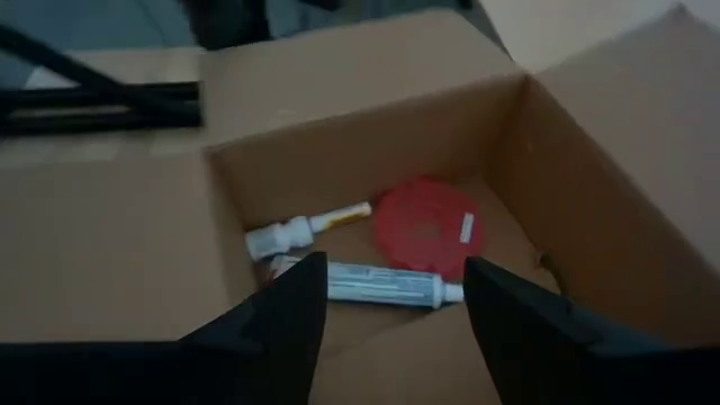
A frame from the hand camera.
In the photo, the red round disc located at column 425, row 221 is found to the right of the gripper.
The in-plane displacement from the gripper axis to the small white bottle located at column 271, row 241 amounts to 10.9 cm left and 11.9 cm down.
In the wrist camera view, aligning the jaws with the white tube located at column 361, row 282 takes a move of 1.2 cm left and 14.6 cm down.
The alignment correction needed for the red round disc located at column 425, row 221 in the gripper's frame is 5.9 cm right and 10.6 cm down.
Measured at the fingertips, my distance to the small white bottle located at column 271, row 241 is 30.5 cm.
